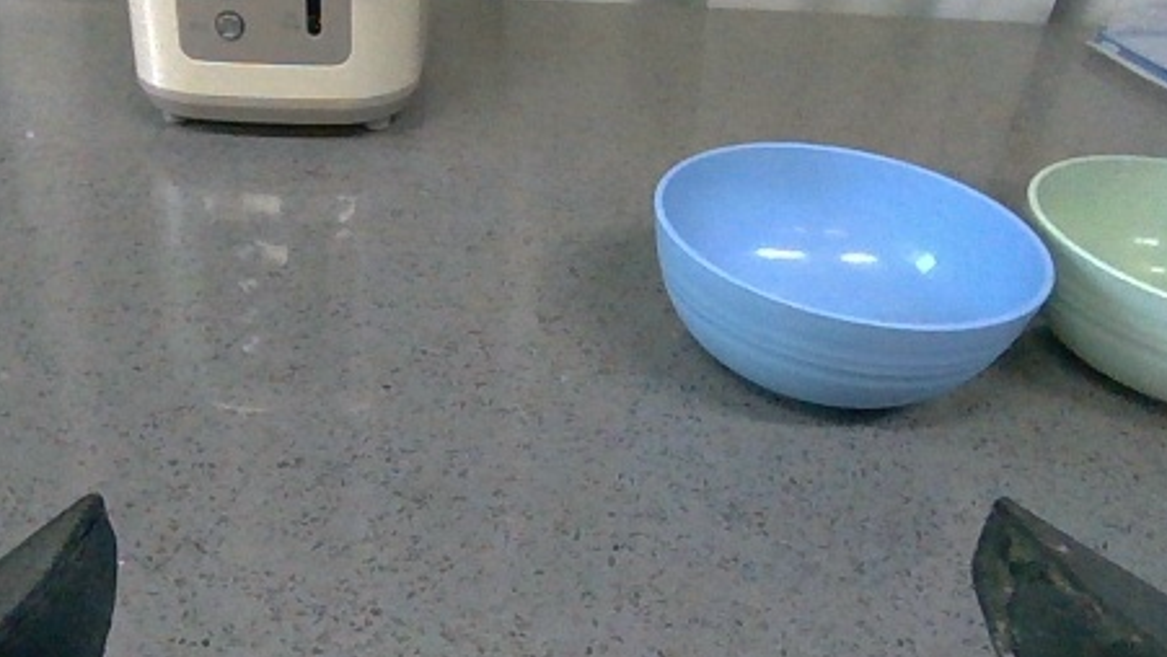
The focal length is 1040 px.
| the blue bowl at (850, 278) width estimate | 114mm |
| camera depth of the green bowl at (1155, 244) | 426mm |
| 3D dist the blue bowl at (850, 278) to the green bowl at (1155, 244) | 138mm |
